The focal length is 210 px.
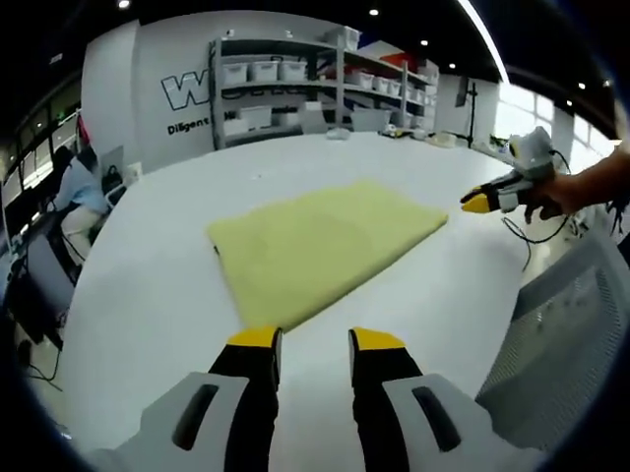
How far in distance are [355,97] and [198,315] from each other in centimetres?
387.0

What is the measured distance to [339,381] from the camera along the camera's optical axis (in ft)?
0.442

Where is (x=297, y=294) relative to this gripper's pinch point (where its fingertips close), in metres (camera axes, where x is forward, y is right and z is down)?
(0.084, -0.020, 0.010)

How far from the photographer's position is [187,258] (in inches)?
9.90

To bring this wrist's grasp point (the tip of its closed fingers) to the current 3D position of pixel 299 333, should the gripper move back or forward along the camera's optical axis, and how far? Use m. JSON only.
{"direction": "forward", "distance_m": 0.048}

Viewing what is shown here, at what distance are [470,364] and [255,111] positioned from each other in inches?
100.68

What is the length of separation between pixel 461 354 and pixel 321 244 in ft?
0.709

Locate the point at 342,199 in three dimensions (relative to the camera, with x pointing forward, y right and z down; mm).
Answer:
(391, 43, -69)

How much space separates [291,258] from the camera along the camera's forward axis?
0.255 m

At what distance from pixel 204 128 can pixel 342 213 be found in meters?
2.546

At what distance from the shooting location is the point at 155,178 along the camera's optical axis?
62.1 cm

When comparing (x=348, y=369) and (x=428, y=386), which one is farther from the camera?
(x=348, y=369)

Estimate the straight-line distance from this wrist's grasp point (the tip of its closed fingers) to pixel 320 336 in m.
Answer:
0.060

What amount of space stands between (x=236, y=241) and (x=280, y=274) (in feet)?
0.307

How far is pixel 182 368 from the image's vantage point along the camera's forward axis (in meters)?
0.128

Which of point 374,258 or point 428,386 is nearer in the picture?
point 428,386

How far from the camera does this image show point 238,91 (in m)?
2.026

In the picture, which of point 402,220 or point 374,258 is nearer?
point 374,258

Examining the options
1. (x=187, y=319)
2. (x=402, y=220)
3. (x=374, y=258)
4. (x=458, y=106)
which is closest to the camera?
(x=187, y=319)

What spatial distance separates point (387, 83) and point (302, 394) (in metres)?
3.714

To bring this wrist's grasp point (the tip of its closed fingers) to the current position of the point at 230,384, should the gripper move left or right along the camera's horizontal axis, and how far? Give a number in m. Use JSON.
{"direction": "left", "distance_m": 0.026}

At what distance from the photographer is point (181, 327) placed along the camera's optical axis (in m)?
0.163

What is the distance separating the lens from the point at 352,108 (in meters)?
3.121

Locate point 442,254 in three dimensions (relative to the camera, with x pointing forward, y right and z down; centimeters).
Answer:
(26.1, 17.5, 2.6)

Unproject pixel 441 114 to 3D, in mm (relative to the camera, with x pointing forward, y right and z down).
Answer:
(3941, 3066, -3042)

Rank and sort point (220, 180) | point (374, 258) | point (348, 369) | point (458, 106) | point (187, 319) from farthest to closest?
1. point (458, 106)
2. point (220, 180)
3. point (374, 258)
4. point (187, 319)
5. point (348, 369)

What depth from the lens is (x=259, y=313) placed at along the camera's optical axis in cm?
18.7
